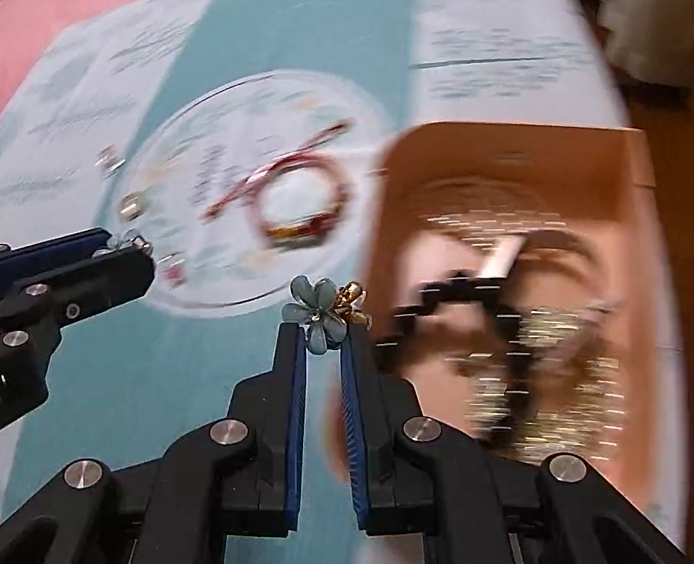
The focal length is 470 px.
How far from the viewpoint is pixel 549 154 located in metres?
0.222

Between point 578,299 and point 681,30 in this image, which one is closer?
point 578,299

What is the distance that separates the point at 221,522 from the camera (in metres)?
0.068

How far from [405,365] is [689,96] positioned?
1.256m

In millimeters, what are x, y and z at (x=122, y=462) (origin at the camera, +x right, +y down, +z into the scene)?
(-123, 105, 231)

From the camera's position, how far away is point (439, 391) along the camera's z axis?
0.702 ft

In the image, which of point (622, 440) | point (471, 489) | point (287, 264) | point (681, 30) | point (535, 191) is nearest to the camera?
point (471, 489)

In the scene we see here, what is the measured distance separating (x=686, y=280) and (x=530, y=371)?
0.912 meters

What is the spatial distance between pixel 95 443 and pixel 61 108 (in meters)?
0.370

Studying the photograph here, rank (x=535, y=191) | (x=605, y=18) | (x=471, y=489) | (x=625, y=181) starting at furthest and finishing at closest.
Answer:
(x=605, y=18) → (x=535, y=191) → (x=625, y=181) → (x=471, y=489)

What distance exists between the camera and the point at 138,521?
0.215ft

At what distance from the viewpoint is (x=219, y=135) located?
1.077ft

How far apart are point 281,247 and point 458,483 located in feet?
0.708

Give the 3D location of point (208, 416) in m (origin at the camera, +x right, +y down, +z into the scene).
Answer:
(-0.071, 0.072, 0.234)

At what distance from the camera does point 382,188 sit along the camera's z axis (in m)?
0.217

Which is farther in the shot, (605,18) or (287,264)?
(605,18)

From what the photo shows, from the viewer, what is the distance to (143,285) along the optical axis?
14.5cm

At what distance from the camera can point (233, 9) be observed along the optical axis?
416mm

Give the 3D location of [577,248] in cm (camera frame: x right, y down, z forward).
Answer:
(11.3, -1.4, 21.3)

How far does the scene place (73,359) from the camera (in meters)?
0.269

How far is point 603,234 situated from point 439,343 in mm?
107

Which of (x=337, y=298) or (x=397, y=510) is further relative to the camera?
(x=337, y=298)
